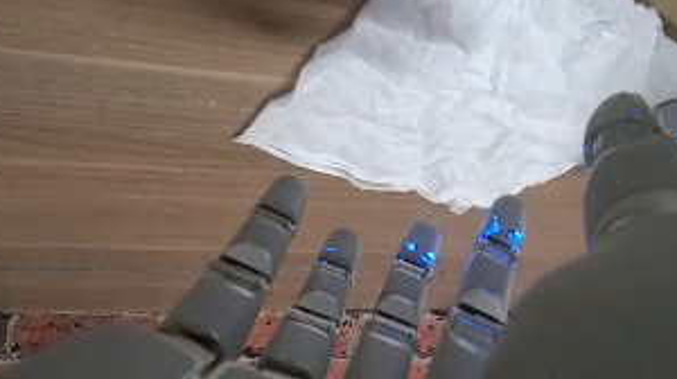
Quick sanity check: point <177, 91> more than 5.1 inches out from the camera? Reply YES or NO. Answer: YES
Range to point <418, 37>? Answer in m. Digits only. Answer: 0.214
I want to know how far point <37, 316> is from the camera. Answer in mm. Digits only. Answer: 782
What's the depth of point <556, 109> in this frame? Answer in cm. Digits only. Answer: 26.6
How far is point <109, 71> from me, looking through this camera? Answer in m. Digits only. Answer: 0.253
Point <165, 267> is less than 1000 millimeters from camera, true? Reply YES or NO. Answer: YES
